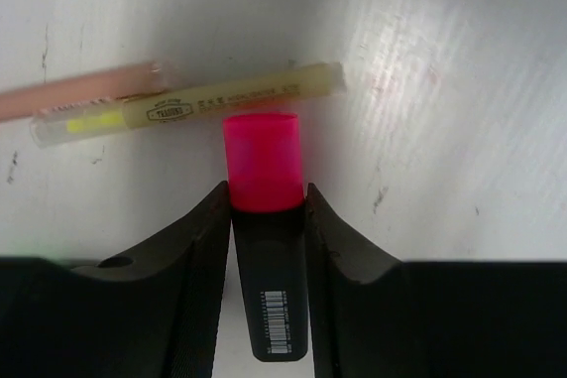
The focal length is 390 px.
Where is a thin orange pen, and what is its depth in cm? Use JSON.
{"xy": [67, 93], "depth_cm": 14.3}
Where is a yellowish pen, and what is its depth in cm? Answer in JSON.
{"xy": [190, 103], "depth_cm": 13.8}
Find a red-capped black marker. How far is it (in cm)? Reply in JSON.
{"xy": [265, 202], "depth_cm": 13.1}
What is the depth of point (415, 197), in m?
0.15
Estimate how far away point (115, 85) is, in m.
0.14
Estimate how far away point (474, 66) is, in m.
0.13
